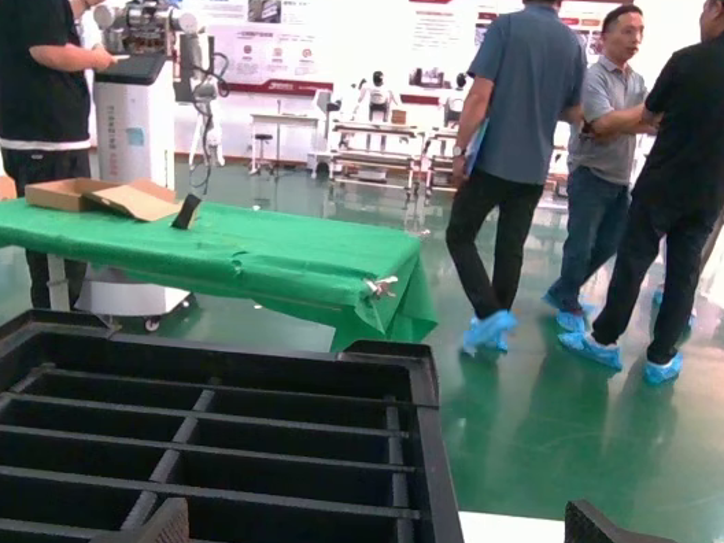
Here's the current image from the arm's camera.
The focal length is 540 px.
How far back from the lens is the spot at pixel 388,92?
6.91 m.
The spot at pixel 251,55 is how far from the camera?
7.17 m.
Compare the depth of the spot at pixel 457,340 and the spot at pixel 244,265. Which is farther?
The spot at pixel 457,340.
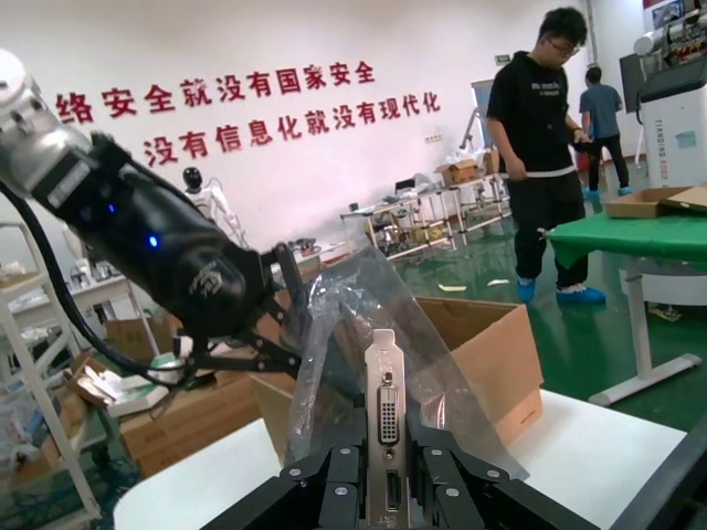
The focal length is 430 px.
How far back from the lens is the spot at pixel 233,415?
1.80 m.
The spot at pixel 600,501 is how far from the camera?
0.45 m.
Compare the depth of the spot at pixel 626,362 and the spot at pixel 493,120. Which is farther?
The spot at pixel 493,120.
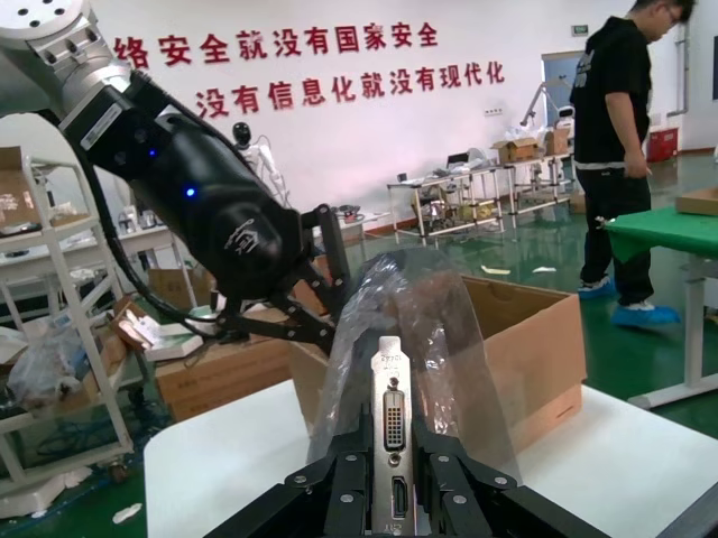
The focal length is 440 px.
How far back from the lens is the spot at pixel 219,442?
0.66 m.
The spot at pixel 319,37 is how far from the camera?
5.15 m.
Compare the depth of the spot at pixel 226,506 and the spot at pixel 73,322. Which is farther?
The spot at pixel 73,322.
